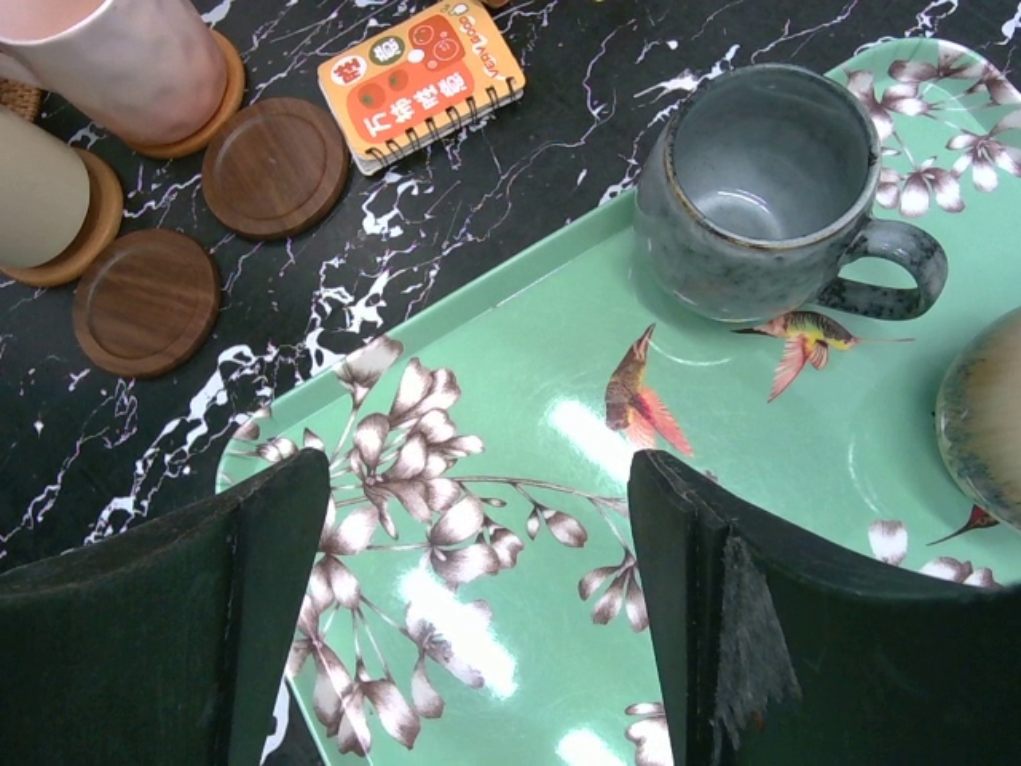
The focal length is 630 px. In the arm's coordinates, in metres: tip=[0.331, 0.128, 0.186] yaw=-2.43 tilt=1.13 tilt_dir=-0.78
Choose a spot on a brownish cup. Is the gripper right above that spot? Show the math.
Brownish cup: at (983, 415)
Where the gripper would land: (536, 503)
Error right in the image: about 0.174 m
Error up in the image: about 0.028 m
Image right, in the arm's axes = (cos(yaw), sin(yaw)) = (cos(-2.43), sin(-2.43)) = (-0.757, -0.653)
Image up, in the arm's axes = (-sin(yaw), cos(yaw)) = (0.653, -0.757)
Move = error right * image right + error up * image up = 0.174 * (-0.757, -0.653) + 0.028 * (0.653, -0.757) = (-0.113, -0.135) m
New position = tip + move = (0.331, 0.128) + (-0.113, -0.135) = (0.218, -0.007) m
Distance to move = sqrt((-0.113)^2 + (-0.135)^2) = 0.176 m
Lined up (within 0.02 m)? 0.176 >= 0.02, so no
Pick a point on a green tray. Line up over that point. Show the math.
Green tray: at (766, 439)
Where the gripper would land: (536, 503)
Error right in the image: about 0.111 m
Error up in the image: about 0.029 m
Image right, in the arm's axes = (cos(yaw), sin(yaw)) = (cos(-2.43), sin(-2.43)) = (-0.757, -0.653)
Image up, in the arm's axes = (-sin(yaw), cos(yaw)) = (0.653, -0.757)
Move = error right * image right + error up * image up = 0.111 * (-0.757, -0.653) + 0.029 * (0.653, -0.757) = (-0.065, -0.094) m
New position = tip + move = (0.331, 0.128) + (-0.065, -0.094) = (0.266, 0.034) m
Distance to move = sqrt((-0.065)^2 + (-0.094)^2) = 0.114 m
Lined up before the move (within 0.02 m)? 0.114 >= 0.02, so no
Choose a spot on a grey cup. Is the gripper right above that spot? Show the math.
Grey cup: at (750, 182)
Where the gripper would land: (536, 503)
Error right in the image: about 0.110 m
Error up in the image: about 0.153 m
Image right, in the arm's axes = (cos(yaw), sin(yaw)) = (cos(-2.43), sin(-2.43)) = (-0.757, -0.653)
Image up, in the arm's axes = (-sin(yaw), cos(yaw)) = (0.653, -0.757)
Move = error right * image right + error up * image up = 0.110 * (-0.757, -0.653) + 0.153 * (0.653, -0.757) = (0.017, -0.188) m
New position = tip + move = (0.331, 0.128) + (0.017, -0.188) = (0.348, -0.060) m
Distance to move = sqrt(0.017^2 + (-0.188)^2) = 0.189 m
Lined up (within 0.02 m)? 0.189 >= 0.02, so no
